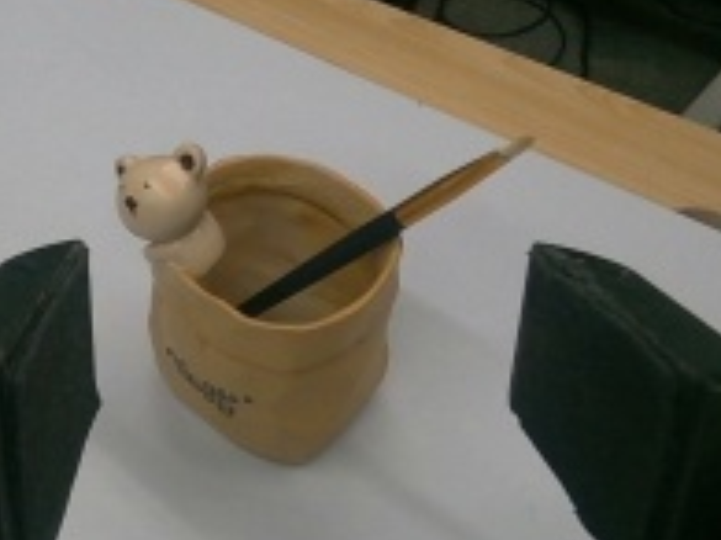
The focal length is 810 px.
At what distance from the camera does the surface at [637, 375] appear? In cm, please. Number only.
8.3
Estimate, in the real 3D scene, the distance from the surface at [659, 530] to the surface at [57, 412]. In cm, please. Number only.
6.2
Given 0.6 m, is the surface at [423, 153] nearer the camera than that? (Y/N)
Y
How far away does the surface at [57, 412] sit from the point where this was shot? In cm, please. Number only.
8.4
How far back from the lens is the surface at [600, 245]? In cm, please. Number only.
36.3
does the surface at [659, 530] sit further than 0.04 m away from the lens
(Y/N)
Y
